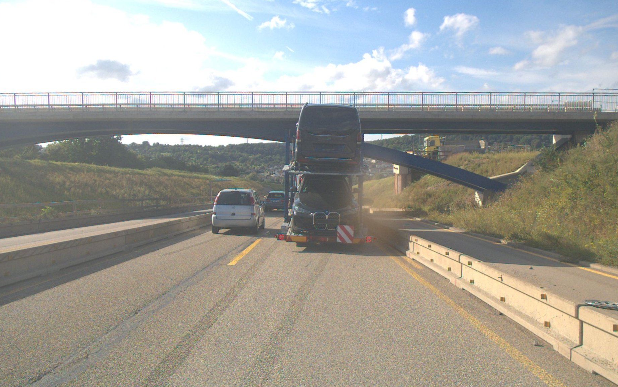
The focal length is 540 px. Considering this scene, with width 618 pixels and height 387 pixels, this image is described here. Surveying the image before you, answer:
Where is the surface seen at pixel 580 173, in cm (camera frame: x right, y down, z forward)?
(1073, -74, 2120)

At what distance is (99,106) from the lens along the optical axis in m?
42.2

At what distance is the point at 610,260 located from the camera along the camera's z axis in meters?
11.5

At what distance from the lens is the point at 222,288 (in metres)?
8.65

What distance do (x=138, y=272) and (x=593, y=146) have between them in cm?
2167

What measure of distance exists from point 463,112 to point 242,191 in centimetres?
2453

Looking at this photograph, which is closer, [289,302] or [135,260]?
[289,302]

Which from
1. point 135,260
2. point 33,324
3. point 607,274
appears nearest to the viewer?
point 33,324

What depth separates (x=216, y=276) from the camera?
9.73 metres

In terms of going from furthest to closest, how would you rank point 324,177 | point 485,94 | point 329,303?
point 485,94
point 324,177
point 329,303

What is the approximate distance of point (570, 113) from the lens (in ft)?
127

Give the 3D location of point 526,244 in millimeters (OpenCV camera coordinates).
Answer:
(6275, 1394, 15526)

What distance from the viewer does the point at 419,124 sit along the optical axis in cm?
4168

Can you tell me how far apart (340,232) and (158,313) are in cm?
703

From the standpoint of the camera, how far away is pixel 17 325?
6075 millimetres

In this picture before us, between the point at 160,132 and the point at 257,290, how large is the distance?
41.2m

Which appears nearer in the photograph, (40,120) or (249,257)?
(249,257)

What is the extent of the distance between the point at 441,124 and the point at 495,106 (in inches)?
174

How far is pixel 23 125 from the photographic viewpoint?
4225 cm

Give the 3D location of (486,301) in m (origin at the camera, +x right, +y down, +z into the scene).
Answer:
(2.54, 1.46, 7.68)

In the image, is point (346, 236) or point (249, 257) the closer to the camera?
point (249, 257)

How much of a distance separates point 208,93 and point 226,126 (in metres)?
3.31

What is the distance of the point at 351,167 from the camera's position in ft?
51.6
